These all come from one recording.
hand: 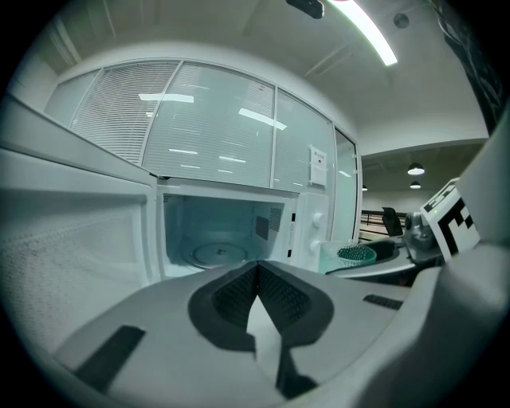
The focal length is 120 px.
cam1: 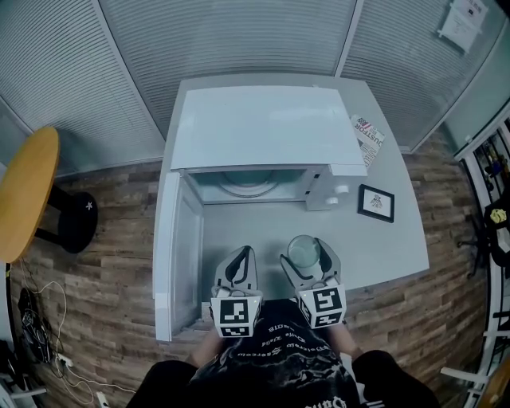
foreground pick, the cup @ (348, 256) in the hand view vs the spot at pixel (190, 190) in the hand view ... the cup @ (348, 256) in the hand view
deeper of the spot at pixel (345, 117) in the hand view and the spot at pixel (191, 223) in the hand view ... the spot at pixel (345, 117) in the hand view
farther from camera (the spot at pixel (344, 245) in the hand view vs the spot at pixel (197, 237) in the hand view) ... the spot at pixel (197, 237) in the hand view
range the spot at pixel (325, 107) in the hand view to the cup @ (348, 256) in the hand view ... 232cm
